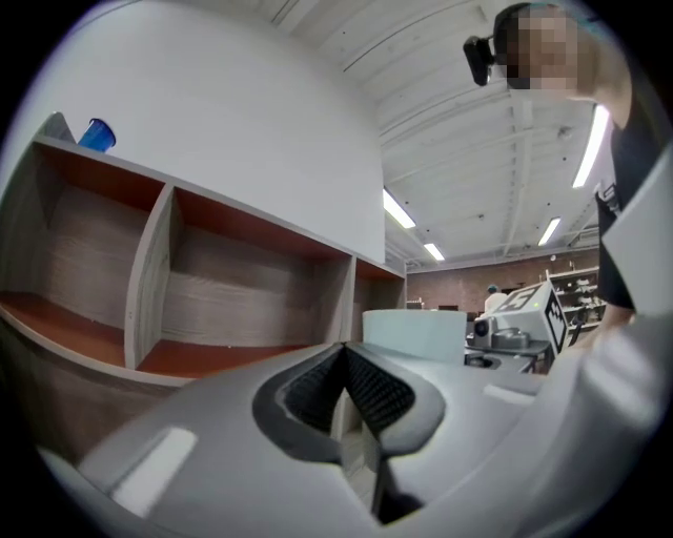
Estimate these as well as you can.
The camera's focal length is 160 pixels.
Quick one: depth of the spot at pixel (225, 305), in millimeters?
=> 253 millimeters.
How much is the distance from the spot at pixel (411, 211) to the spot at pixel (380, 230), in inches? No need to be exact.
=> 95 inches.
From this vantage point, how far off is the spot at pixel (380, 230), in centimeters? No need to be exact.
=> 68 centimeters.
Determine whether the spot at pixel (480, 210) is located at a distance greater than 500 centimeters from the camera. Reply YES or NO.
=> NO.
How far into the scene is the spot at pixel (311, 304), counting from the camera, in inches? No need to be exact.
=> 15 inches.
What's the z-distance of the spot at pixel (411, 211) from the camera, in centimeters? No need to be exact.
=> 262 centimeters.
